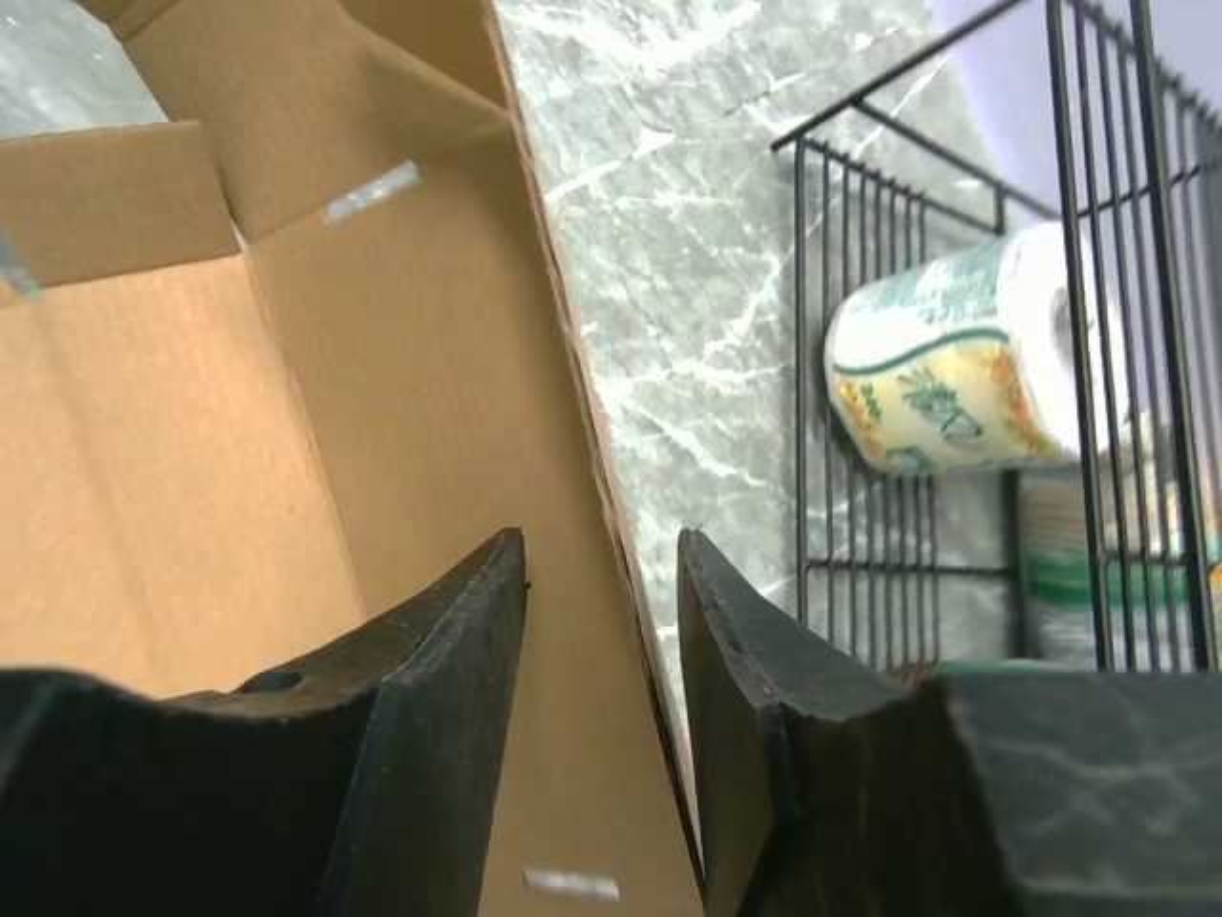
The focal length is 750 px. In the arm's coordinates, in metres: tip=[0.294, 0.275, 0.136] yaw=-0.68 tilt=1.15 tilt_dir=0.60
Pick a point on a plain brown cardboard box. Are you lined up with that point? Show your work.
Plain brown cardboard box: at (260, 440)
Going straight down, the gripper lands at: (567, 550)
Offset right in the picture: about -0.054 m
Offset up in the picture: about 0.030 m
Picture right, in the arm's axes = (cos(yaw), sin(yaw)) = (cos(-0.68), sin(-0.68)) = (0.778, -0.629)
Picture up, in the arm's axes = (-sin(yaw), cos(yaw)) = (0.629, 0.778)
Move = offset right * picture right + offset up * picture up = -0.054 * (0.778, -0.629) + 0.030 * (0.629, 0.778) = (-0.023, 0.057) m
Goal = tip + move = (0.294, 0.275) + (-0.023, 0.057) = (0.271, 0.332) m
Length of the move = sqrt((-0.023)^2 + 0.057^2) = 0.061 m
Lined up (within 0.02 m)? 0.061 >= 0.02, so no
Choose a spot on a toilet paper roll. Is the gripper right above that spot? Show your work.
Toilet paper roll: at (948, 354)
Going straight down, the gripper lands at: (567, 550)
Offset right in the picture: about 0.194 m
Offset up in the picture: about 0.089 m
Picture right, in the arm's axes = (cos(yaw), sin(yaw)) = (cos(-0.68), sin(-0.68)) = (0.778, -0.629)
Picture up, in the arm's axes = (-sin(yaw), cos(yaw)) = (0.629, 0.778)
Move = offset right * picture right + offset up * picture up = 0.194 * (0.778, -0.629) + 0.089 * (0.629, 0.778) = (0.207, -0.053) m
Goal = tip + move = (0.294, 0.275) + (0.207, -0.053) = (0.501, 0.222) m
Length of the move = sqrt(0.207^2 + (-0.053)^2) = 0.214 m
Lined up (within 0.02 m)? 0.214 >= 0.02, so no
